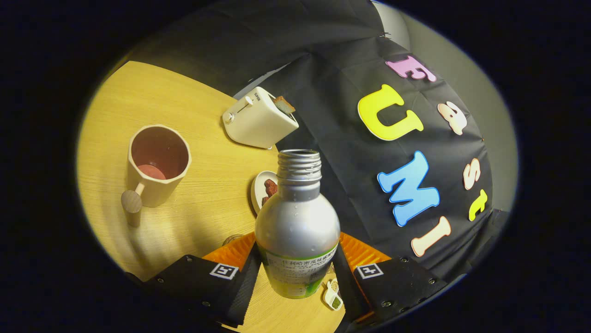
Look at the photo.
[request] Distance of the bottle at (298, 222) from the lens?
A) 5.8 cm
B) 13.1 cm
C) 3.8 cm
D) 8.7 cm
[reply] D) 8.7 cm
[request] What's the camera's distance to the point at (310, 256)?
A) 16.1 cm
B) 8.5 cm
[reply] B) 8.5 cm
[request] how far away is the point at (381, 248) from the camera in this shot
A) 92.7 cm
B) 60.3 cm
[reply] B) 60.3 cm
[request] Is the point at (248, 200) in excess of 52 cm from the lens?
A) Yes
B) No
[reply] B) No
